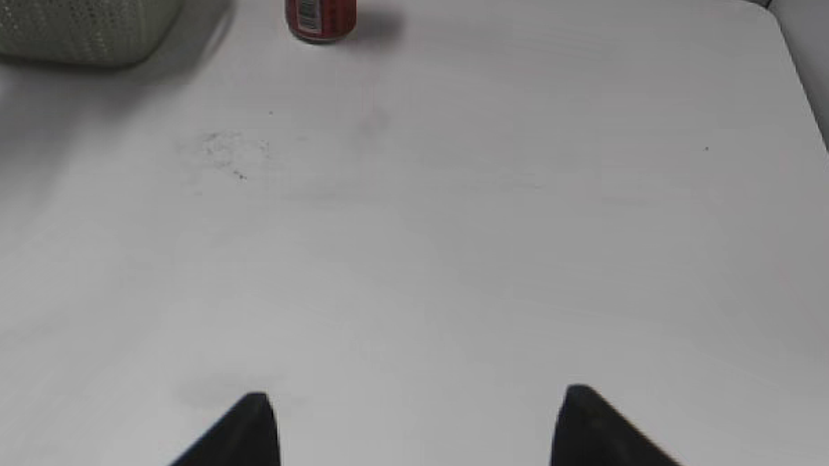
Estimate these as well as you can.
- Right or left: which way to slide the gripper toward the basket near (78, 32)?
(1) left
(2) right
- 1
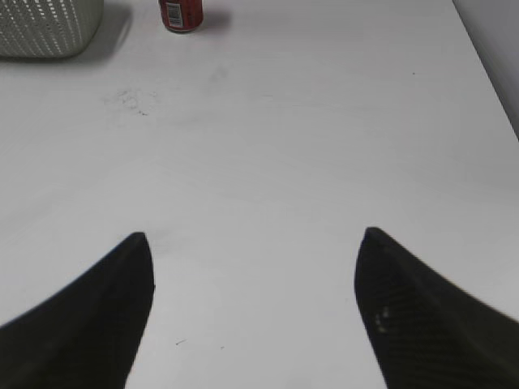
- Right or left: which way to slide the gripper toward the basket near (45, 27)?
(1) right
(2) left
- 2
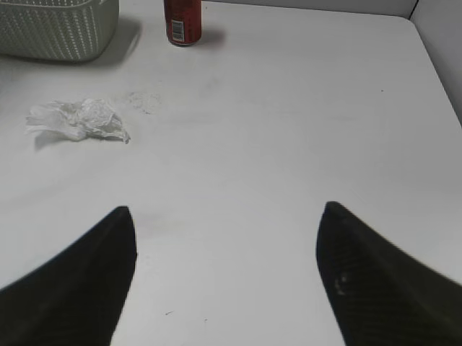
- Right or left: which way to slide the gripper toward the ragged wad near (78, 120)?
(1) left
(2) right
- 1
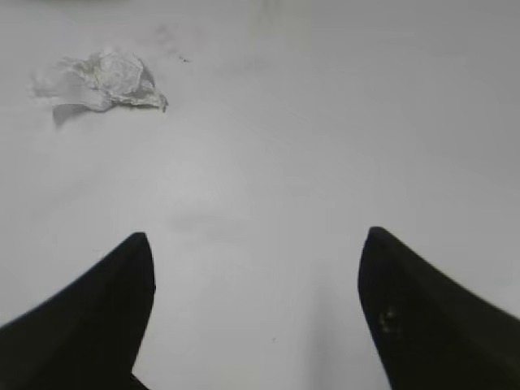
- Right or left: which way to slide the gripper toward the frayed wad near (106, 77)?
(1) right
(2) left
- 2
